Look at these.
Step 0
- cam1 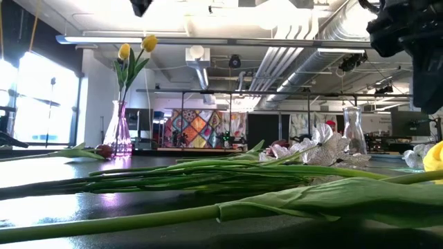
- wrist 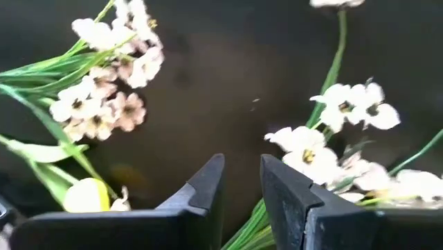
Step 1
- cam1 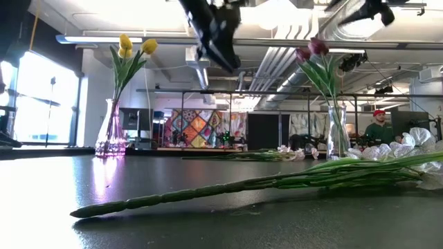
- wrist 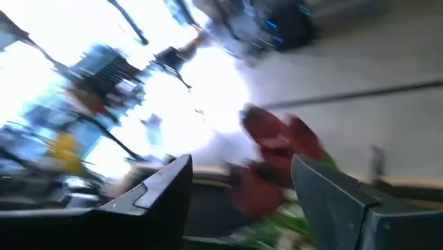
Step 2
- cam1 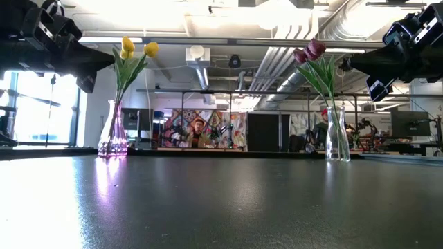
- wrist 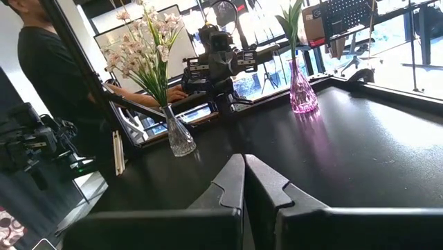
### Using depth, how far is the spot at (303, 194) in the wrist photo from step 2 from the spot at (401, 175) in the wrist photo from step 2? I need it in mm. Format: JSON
{"answer_mm": 320}

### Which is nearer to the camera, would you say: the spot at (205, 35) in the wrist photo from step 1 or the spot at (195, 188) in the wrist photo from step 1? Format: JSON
{"answer": "spot at (195, 188) in the wrist photo from step 1"}

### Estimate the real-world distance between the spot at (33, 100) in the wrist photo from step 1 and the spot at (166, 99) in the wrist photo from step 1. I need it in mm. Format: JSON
{"answer_mm": 1777}

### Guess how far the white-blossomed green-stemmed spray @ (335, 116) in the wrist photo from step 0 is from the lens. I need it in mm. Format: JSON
{"answer_mm": 145}

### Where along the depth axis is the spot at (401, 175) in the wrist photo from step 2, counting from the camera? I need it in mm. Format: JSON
{"answer_mm": 300}

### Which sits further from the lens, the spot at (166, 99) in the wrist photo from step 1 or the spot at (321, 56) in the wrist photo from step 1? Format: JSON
{"answer": "spot at (166, 99) in the wrist photo from step 1"}

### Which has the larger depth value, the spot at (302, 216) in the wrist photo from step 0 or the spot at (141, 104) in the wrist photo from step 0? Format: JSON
{"answer": "spot at (141, 104) in the wrist photo from step 0"}

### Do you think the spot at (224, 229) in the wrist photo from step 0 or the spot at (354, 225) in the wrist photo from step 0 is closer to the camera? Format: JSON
{"answer": "spot at (354, 225) in the wrist photo from step 0"}

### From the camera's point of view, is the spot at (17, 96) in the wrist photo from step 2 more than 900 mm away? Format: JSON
{"answer": true}

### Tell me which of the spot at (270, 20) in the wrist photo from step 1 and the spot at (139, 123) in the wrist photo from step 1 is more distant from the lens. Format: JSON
{"answer": "spot at (139, 123) in the wrist photo from step 1"}

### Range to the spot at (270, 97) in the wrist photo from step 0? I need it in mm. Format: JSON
{"answer_mm": 176}

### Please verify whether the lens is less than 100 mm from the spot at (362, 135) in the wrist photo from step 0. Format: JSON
{"answer": false}

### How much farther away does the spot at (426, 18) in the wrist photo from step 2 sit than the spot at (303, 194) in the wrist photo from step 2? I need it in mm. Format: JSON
{"answer_mm": 2553}

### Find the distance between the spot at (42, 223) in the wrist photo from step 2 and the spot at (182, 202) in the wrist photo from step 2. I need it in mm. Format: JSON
{"answer_mm": 2576}

